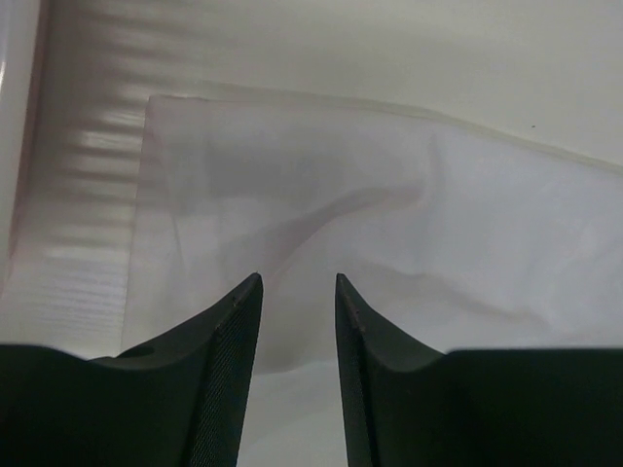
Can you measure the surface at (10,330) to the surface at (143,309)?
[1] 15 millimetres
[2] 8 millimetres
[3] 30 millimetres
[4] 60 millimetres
[4]
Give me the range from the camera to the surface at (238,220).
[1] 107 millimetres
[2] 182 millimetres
[2]
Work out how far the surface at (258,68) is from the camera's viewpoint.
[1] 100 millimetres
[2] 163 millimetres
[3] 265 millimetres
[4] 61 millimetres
[2]
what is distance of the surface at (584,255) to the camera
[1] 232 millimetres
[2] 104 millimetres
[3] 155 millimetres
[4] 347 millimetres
[1]
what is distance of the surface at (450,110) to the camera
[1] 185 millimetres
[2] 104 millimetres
[1]
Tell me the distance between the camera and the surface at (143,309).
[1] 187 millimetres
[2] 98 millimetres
[1]
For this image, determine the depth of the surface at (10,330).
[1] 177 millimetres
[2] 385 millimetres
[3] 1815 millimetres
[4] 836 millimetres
[1]
